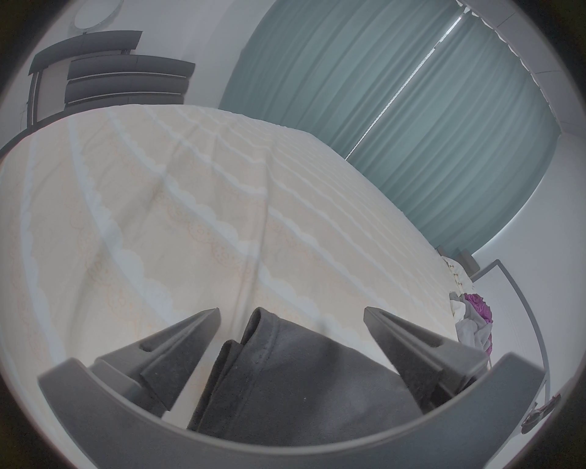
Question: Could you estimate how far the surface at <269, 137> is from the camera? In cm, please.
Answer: 41.4 cm

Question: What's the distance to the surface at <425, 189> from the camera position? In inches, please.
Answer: 44.1 in

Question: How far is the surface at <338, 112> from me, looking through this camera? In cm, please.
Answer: 113.4 cm

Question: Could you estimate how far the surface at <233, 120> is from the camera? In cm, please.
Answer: 37.0 cm

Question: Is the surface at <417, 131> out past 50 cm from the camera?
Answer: yes

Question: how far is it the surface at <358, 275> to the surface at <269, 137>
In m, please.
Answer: 0.428 m

